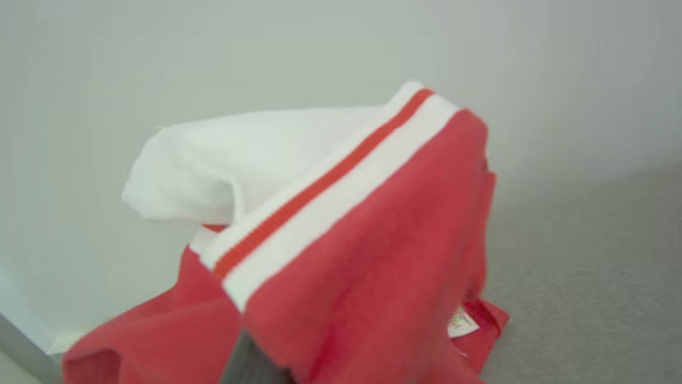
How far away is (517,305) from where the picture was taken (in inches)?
9.40

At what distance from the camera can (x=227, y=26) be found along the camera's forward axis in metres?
0.38

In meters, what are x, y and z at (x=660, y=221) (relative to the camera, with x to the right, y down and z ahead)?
(0.242, 0.023, 0.271)

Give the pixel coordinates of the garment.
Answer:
[352,268]

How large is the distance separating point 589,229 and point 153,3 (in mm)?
468

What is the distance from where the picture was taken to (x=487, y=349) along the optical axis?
21.7cm

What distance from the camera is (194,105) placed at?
0.41 metres

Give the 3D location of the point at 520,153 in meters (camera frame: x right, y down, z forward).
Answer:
(0.223, -0.047, 0.453)

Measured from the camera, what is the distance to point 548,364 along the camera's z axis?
198 millimetres

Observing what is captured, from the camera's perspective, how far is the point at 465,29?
39.7 centimetres

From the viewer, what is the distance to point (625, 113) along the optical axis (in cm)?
43.7

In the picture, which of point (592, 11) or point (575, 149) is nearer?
point (592, 11)

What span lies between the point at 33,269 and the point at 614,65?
827 mm

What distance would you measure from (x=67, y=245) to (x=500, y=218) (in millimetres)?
573

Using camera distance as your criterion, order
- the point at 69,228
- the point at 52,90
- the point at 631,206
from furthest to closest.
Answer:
1. the point at 69,228
2. the point at 52,90
3. the point at 631,206

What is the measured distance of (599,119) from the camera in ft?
1.44

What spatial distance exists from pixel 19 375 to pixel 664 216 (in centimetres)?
88.2

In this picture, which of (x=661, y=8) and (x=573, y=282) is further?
(x=661, y=8)
